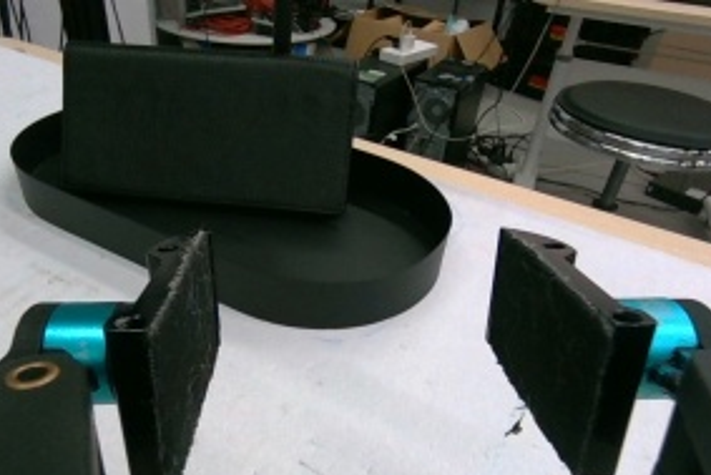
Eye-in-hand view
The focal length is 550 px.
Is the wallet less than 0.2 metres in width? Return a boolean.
true

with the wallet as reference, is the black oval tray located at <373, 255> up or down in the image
down

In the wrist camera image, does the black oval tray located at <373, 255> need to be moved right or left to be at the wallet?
left

